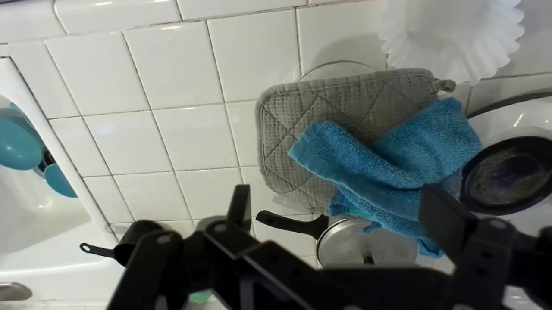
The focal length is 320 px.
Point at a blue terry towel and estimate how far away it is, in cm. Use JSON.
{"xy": [380, 172], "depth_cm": 26.8}
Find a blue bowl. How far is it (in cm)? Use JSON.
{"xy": [20, 138], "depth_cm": 71.4}
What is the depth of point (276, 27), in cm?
39.5
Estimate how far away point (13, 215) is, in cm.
81.7
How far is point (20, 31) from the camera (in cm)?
41.3
